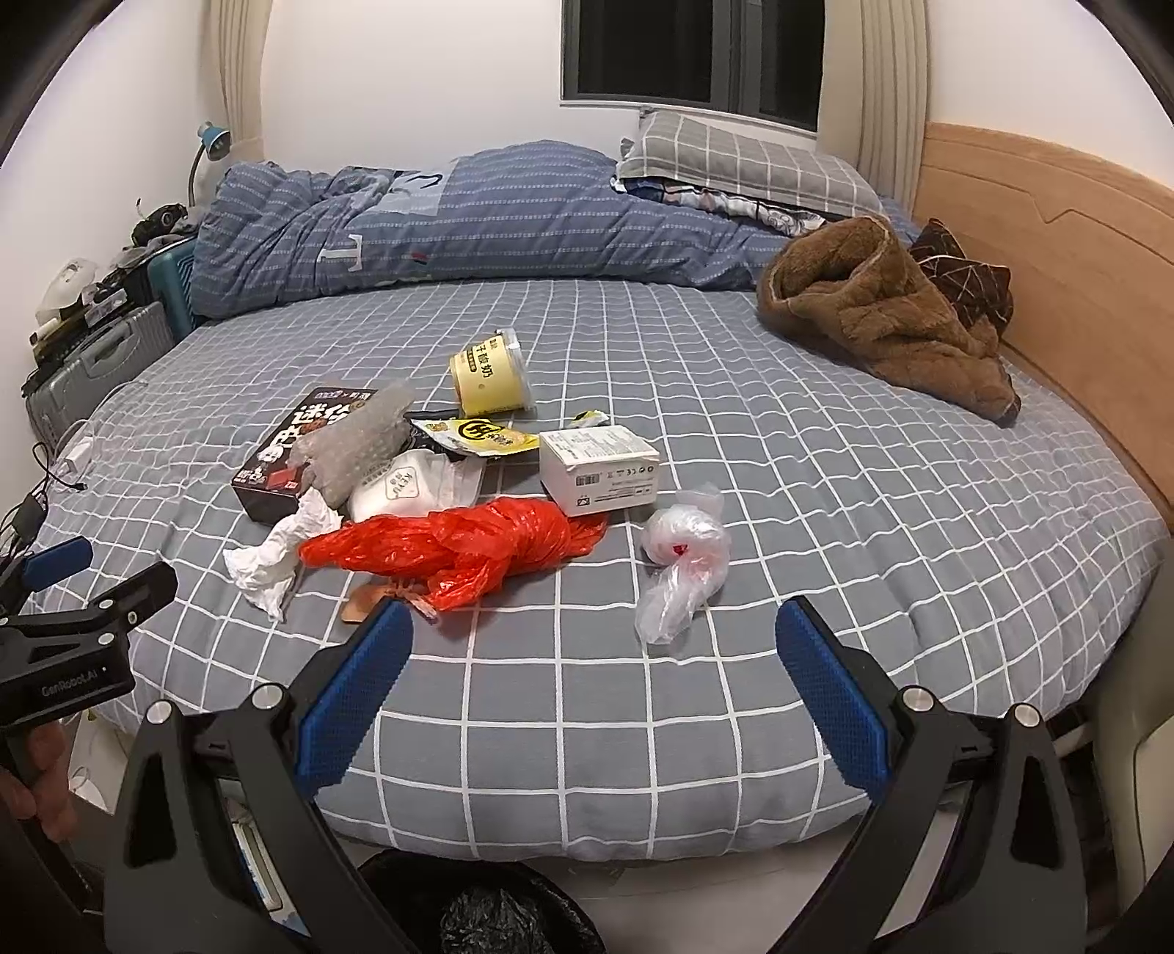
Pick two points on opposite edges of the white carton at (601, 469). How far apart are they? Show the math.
Real span ≈ 8.7 cm
Opposite edges: (540, 475), (658, 464)
Span in pixels = √((658 − 540)² + (475 − 464)²) = 119 px
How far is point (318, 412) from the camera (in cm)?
36.2
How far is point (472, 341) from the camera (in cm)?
62.2
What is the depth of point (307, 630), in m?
0.24
